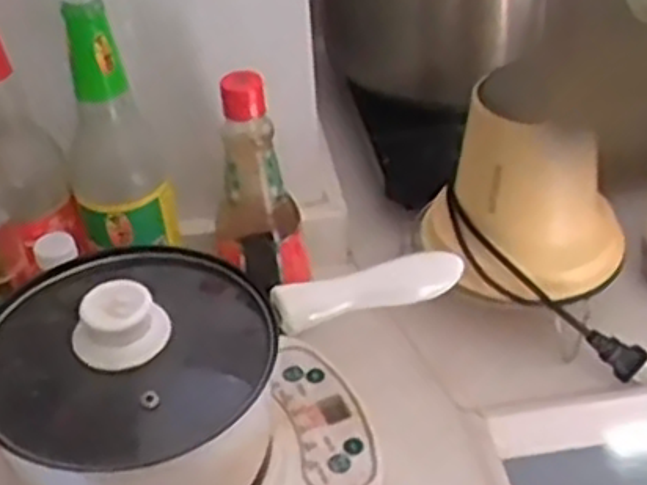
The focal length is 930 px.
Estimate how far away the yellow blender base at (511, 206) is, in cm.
67.3
